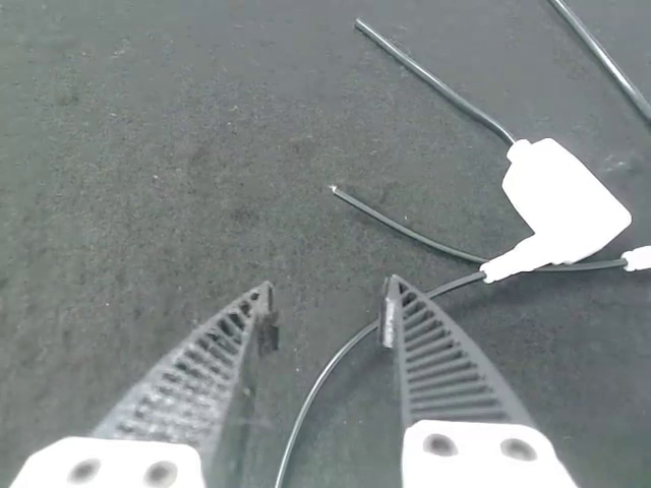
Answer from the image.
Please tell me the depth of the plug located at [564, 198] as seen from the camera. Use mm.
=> 189 mm or so.
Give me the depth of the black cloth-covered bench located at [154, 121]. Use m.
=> Roughly 0.248 m.
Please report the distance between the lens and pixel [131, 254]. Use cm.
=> Close to 21.0 cm.
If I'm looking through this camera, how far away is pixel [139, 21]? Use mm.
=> Roughly 287 mm.
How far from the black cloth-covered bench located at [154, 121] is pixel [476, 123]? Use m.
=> 0.169 m
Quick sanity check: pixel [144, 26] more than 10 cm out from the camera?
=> yes
